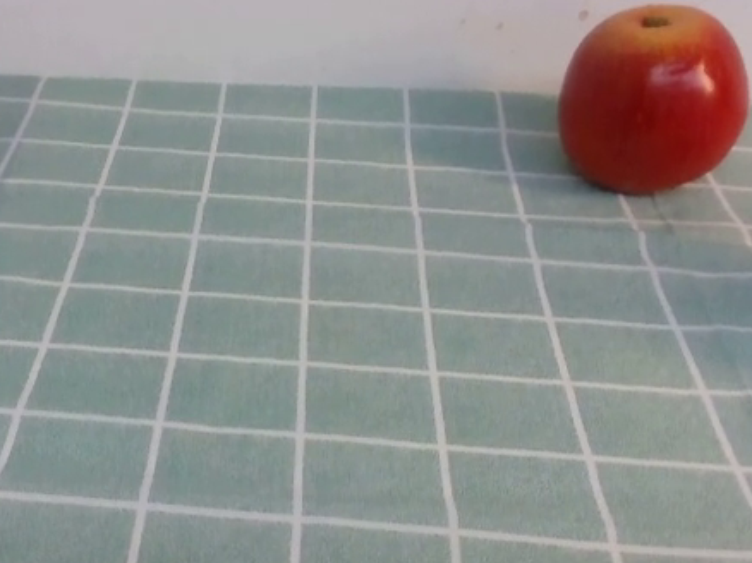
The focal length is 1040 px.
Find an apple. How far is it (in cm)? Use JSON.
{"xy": [654, 84], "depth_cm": 44.1}
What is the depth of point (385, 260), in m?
0.430
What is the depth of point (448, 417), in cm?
35.4
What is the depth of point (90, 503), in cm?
31.8
